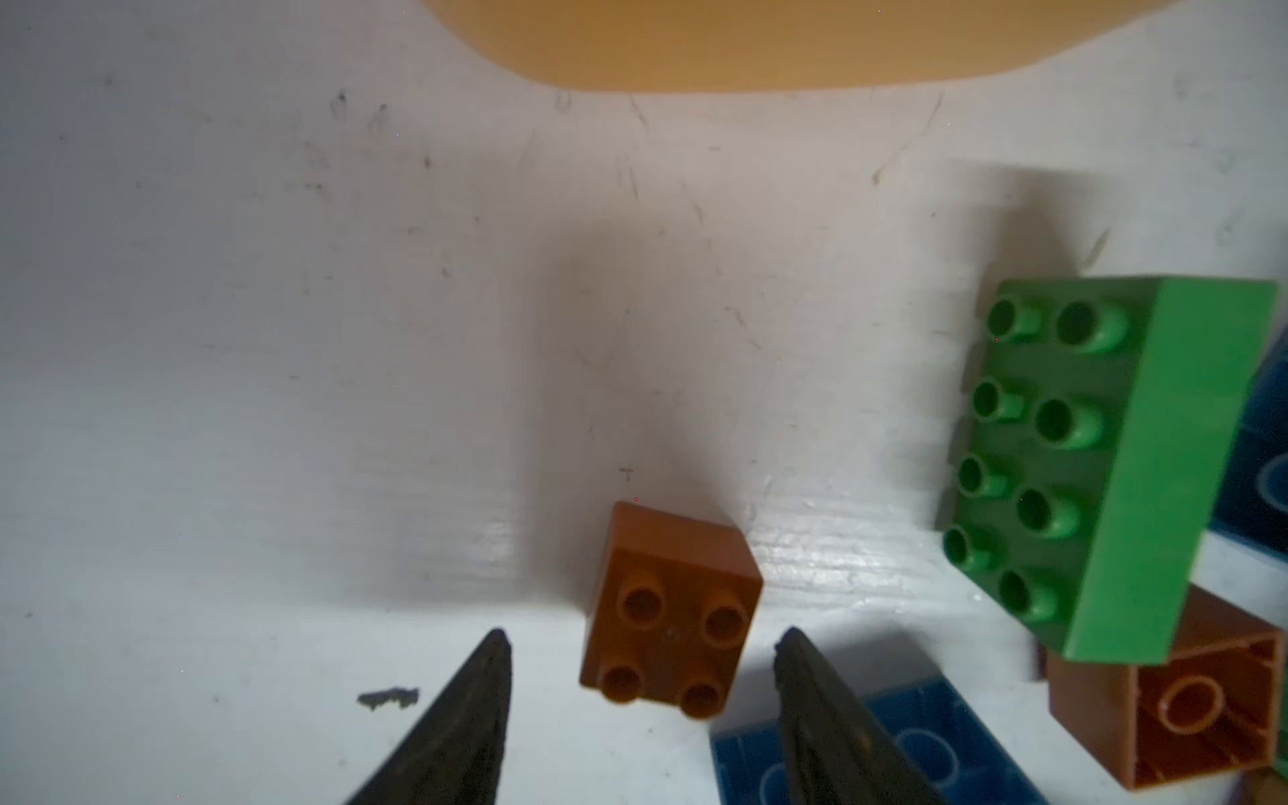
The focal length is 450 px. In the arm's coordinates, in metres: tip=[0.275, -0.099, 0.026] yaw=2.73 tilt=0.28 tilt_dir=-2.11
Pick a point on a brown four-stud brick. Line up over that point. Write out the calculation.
Brown four-stud brick: at (673, 612)
Spot straight below the gripper: (637, 654)
Gap right in the image ≈ 0.006 m
Gap up in the image ≈ 0.010 m
Image right, in the arm's axes = (cos(yaw), sin(yaw)) = (cos(2.73), sin(2.73)) = (-0.916, 0.400)
Image up, in the arm's axes = (-sin(yaw), cos(yaw)) = (-0.400, -0.916)
Move = gap right * image right + gap up * image up = 0.006 * (-0.916, 0.400) + 0.010 * (-0.400, -0.916) = (-0.009, -0.007) m
New position = tip + move = (0.275, -0.099) + (-0.009, -0.007) = (0.266, -0.106) m
Distance to move = sqrt((-0.009)^2 + (-0.007)^2) = 0.011 m
Lined up already (within 0.02 m)? 0.011 < 0.02, so yes
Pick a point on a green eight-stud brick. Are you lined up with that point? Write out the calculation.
Green eight-stud brick: at (1129, 480)
Spot straight below the gripper: (637, 654)
Gap right in the image ≈ 0.082 m
Gap up in the image ≈ 0.039 m
Image right, in the arm's axes = (cos(yaw), sin(yaw)) = (cos(2.73), sin(2.73)) = (-0.916, 0.400)
Image up, in the arm's axes = (-sin(yaw), cos(yaw)) = (-0.400, -0.916)
Move = gap right * image right + gap up * image up = 0.082 * (-0.916, 0.400) + 0.039 * (-0.400, -0.916) = (-0.091, -0.003) m
New position = tip + move = (0.275, -0.099) + (-0.091, -0.003) = (0.184, -0.102) m
Distance to move = sqrt((-0.091)^2 + (-0.003)^2) = 0.091 m
Lined up (within 0.02 m)? 0.091 >= 0.02, so no
